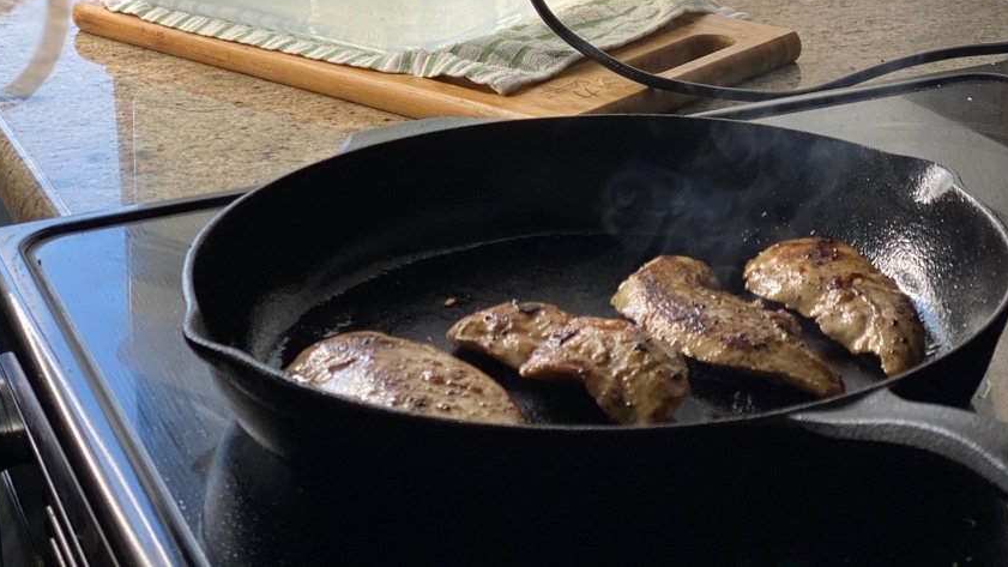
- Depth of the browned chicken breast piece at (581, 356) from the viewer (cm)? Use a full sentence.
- Relative to the camera, the browned chicken breast piece at (581, 356) sits at a depth of 89.9 cm.
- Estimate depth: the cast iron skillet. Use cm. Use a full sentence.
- Judging by eye, the cast iron skillet is 101.4 cm from the camera.
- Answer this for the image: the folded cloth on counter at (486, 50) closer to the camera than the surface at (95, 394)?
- No.
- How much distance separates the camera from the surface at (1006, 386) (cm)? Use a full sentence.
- Relative to the camera, the surface at (1006, 386) sits at a depth of 90.7 cm.
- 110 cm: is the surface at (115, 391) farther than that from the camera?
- No.
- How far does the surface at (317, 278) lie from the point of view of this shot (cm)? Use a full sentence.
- The estimated depth of the surface at (317, 278) from the camera is 99.1 cm.
